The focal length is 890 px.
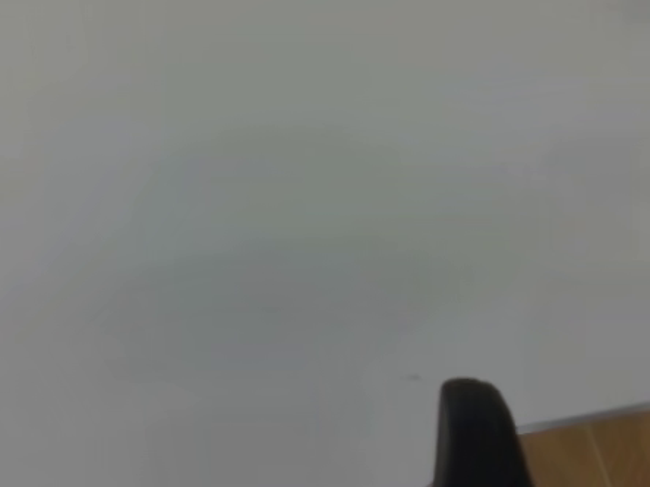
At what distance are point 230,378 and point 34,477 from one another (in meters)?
0.113

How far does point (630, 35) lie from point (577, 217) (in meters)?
0.139

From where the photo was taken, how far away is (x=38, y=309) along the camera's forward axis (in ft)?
1.670

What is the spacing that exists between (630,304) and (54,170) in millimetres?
347

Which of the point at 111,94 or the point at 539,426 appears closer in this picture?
the point at 539,426

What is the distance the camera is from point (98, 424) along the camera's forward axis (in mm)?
481

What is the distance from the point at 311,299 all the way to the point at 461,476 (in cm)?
41.2

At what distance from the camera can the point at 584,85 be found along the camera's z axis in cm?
57.0

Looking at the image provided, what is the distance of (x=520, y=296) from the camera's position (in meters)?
0.511

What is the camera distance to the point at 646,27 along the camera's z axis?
0.588 metres

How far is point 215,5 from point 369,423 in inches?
11.74

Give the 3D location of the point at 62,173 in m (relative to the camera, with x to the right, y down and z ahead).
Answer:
(-0.160, -0.043, 0.546)

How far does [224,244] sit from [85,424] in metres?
0.127

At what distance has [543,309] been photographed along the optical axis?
19.98 inches

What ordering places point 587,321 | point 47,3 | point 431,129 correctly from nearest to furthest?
point 587,321
point 431,129
point 47,3

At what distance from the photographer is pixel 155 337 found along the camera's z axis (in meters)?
0.502

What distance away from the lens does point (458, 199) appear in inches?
21.13

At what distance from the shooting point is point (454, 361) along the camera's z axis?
0.495m

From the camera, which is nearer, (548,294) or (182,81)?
(548,294)

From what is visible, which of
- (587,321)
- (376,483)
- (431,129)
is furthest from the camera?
(431,129)

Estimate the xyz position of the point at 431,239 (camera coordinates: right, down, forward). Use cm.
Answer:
(6.2, -0.3, 52.6)

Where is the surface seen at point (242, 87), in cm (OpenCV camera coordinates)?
(-5.3, -10.0, 57.2)
